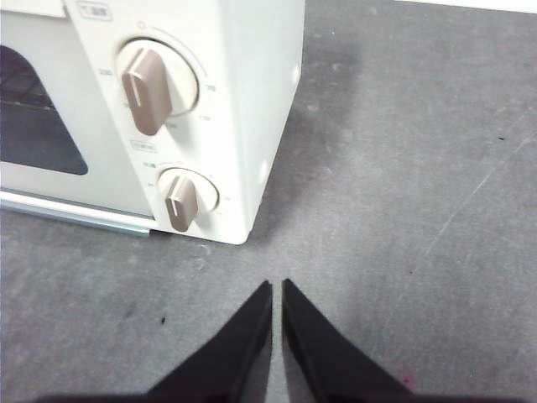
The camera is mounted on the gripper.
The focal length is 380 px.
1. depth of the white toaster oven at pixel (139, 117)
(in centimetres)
approx. 15.7 cm
